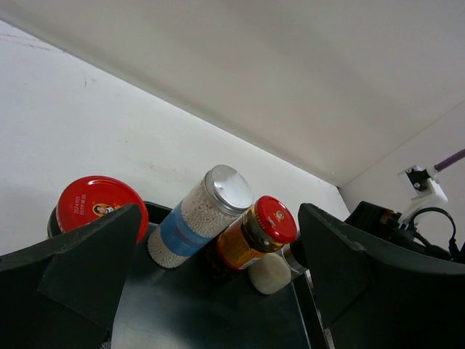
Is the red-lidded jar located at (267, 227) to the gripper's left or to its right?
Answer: Right.
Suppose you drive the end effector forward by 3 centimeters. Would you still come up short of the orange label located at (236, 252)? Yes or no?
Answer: Yes.
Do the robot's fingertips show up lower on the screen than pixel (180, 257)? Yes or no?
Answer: No.
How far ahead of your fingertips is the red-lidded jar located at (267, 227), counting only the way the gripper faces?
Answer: ~83 millimeters.
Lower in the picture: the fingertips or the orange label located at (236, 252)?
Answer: The orange label located at (236, 252).
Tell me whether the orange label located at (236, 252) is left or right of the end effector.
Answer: Right.
